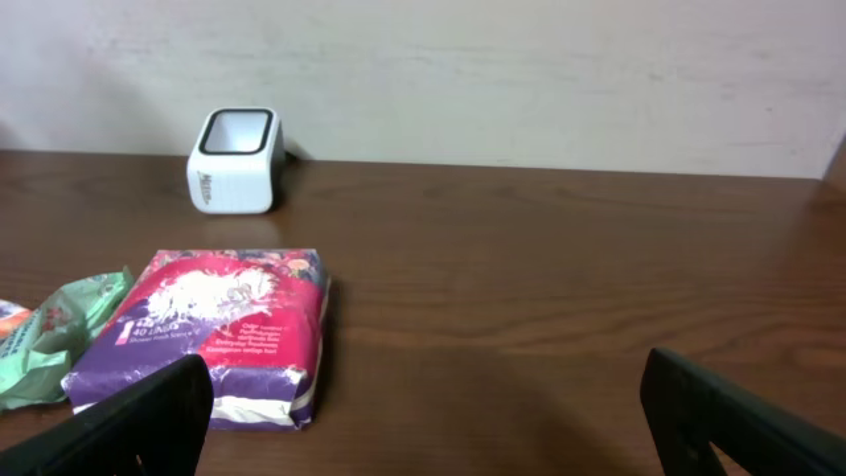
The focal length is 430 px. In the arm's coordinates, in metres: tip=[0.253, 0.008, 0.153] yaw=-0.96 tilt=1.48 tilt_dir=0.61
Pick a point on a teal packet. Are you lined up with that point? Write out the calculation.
Teal packet: pixel (42, 348)
Going straight down, the gripper lands: below the image
Offset right in the image ≈ -0.222 m
Offset up in the image ≈ 0.117 m
Image right, in the arm's axes = (cos(yaw), sin(yaw)) = (cos(-0.96), sin(-0.96)) = (0.574, -0.819)
Image up, in the arm's axes = (-sin(yaw), cos(yaw)) = (0.819, 0.574)
Move = offset right · image right + offset up · image up = -0.222 · (0.574, -0.819) + 0.117 · (0.819, 0.574) = (-0.032, 0.249) m
New position = tip + move = (0.253, 0.008) + (-0.032, 0.249) = (0.221, 0.257) m
Distance to move = √((-0.032)² + 0.249²) = 0.251 m
Lined up (within 0.02 m)? 0.251 ≥ 0.02, so no
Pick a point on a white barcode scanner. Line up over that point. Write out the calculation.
White barcode scanner: pixel (235, 159)
Going straight down, the gripper lands: below the image
Offset right in the image ≈ -0.196 m
Offset up in the image ≈ 0.365 m
Image right, in the arm's axes = (cos(yaw), sin(yaw)) = (cos(-0.96), sin(-0.96)) = (0.574, -0.819)
Image up, in the arm's axes = (-sin(yaw), cos(yaw)) = (0.819, 0.574)
Move = offset right · image right + offset up · image up = -0.196 · (0.574, -0.819) + 0.365 · (0.819, 0.574) = (0.186, 0.370) m
New position = tip + move = (0.253, 0.008) + (0.186, 0.370) = (0.439, 0.378) m
Distance to move = √(0.186² + 0.370²) = 0.414 m
Lined up to begin with (within 0.02 m)? 0.414 ≥ 0.02, so no
